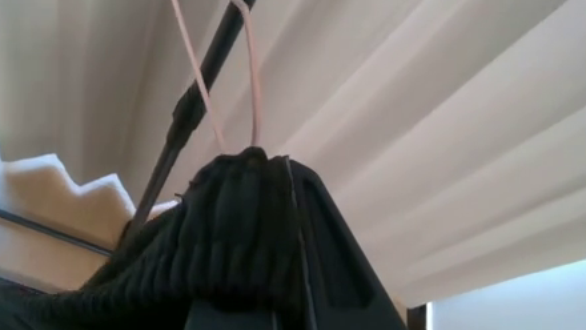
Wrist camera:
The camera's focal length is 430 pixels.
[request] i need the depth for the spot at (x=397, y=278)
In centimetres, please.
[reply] 139.0 cm
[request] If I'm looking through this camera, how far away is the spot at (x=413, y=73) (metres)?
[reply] 0.756 m
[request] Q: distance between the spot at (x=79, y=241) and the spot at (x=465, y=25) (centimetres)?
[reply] 104.3 cm
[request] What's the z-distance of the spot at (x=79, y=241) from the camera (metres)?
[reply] 1.131 m
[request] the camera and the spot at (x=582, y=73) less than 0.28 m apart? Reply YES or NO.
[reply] NO
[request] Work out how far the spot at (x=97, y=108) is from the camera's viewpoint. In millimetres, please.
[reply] 918 mm
